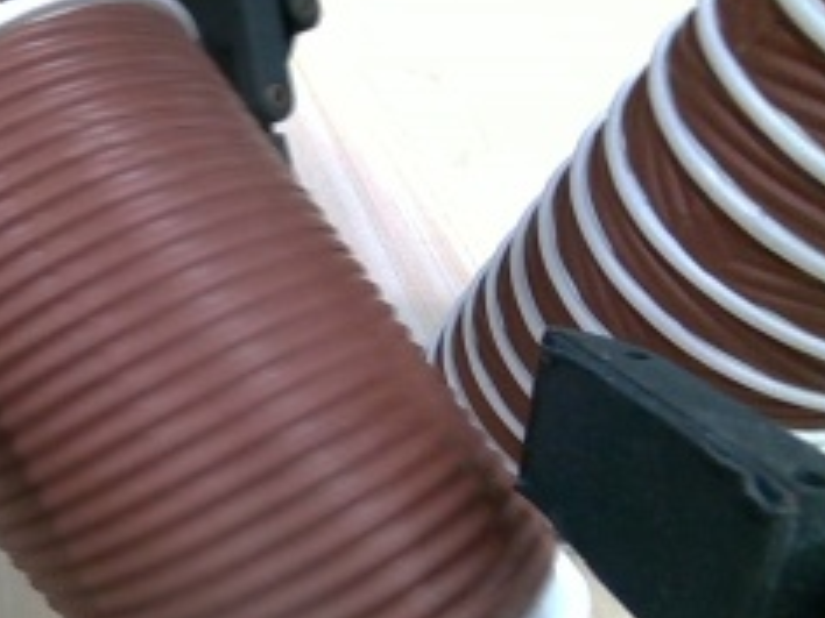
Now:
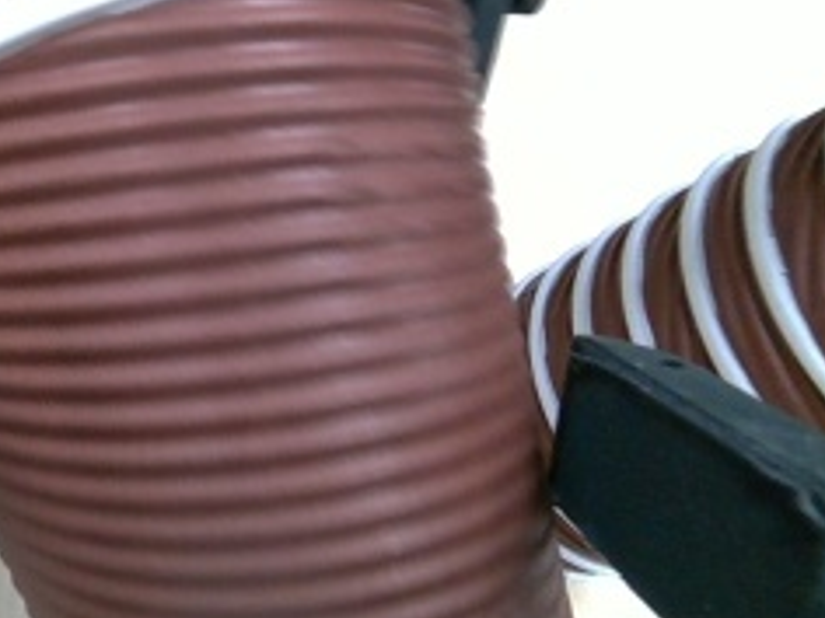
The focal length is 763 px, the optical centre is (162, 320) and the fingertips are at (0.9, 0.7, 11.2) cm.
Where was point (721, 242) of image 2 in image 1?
[602, 196]
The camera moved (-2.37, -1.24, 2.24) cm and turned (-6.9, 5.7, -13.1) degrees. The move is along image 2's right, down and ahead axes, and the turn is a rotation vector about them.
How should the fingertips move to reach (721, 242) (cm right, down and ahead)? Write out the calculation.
Match in image 1: (602, 196)
Lens distortion: small
Without the rotation = (602, 196) rotated by (6.9, -5.7, 13.1) degrees = (539, 202)
Parallax in x = 539 − 721 = -182 px
Pixels from centre = 539 − 162 = 377 px
Depth = (focal length × move right − pixels from centre × move ahead) ÷ parallax = (763 × (-2.37) − 377 × 2.24) ÷ (-182) = (-1808.31 − 844.48) ÷ (-182) = -2652.79 ÷ (-182) = 14.6 cm
Right of the camera = (x − centre x) × depth ÷ focal length = (721 − 162) × 14.6 ÷ 763 = 10.7 cm
Down from the camera = (y − centre y) × depth ÷ focal length = (242 − 320) × 14.6 ÷ 763 = -1.5 cm
From the fingertips = (right, down, depth) − fingertips = (10.7, -1.5, 14.6) − (0.9, 0.7, 11.2) = (9.8, -2.2, 3.4) cm
Between the fingers? no
